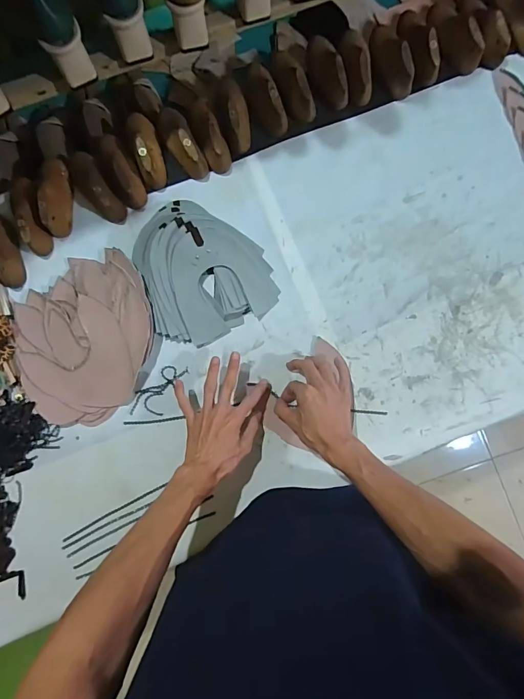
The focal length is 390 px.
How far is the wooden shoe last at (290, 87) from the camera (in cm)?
66.4
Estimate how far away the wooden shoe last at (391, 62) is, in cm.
66.8
